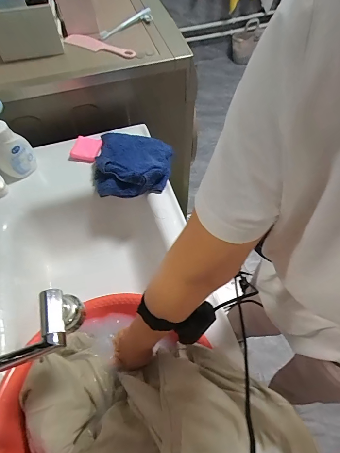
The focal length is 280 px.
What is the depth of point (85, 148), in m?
0.717
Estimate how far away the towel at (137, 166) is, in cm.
68.8
